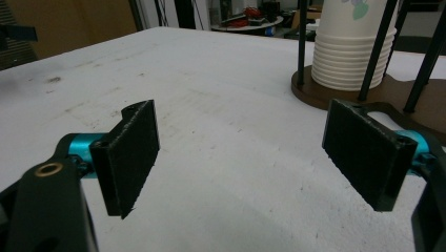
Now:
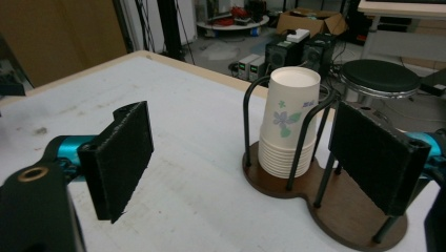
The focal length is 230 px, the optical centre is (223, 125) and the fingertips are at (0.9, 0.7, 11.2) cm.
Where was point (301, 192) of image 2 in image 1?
[379, 101]
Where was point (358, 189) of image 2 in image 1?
out of view
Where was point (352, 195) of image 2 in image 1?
out of view
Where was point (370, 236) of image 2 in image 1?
out of view
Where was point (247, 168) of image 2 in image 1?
[300, 86]
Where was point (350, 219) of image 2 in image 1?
out of view
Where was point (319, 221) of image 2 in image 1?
[416, 126]
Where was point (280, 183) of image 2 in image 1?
[348, 95]
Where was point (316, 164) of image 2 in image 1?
[389, 79]
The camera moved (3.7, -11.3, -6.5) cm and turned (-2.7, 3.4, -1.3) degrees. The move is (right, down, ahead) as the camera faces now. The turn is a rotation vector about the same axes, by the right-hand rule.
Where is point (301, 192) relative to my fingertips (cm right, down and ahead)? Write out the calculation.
Match in image 1: (379, 101)
Lens distortion: small
Corrected for the turn = (379, 101) rotated by (2.7, -3.4, 1.3) degrees = (361, 94)
Shift in y = 94 − 192 = -98 px
Pixels from centre = 94 − 125 = -31 px
Depth = (focal length × move down − pixels from centre × move ahead) / shift = (230 × (-11.3) − (-31) × (-6.5)) / (-98) = (-2599 − 201.5) / (-98) = -2800.5 / (-98) = 28.6 cm
Right of the camera = (x − centre x) × depth / focal length = (301 − 223) × 28.6 / 230 = 9.7 cm
Down from the camera = (y − centre y) × depth / focal length = (192 − 125) × 28.6 / 230 = 8.3 cm
Offset = (right, down, depth) − fingertips = (9.7, 8.3, 28.6) − (0.9, 0.7, 11.2) = (8.8, 7.6, 17.4) cm
Between the fingers? no
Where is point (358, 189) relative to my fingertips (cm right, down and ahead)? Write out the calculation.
Match in image 1: out of view, so can't triangulate
Estimated depth ≈ 28.1 cm
Right of the camera ≈ 16.7 cm
Down from the camera ≈ 7.9 cm
Offset = (right, down, depth) − fingertips = (16.7, 7.9, 28.1) − (0.9, 0.7, 11.2) = (15.8, 7.2, 16.9) cm
Between the fingers? no
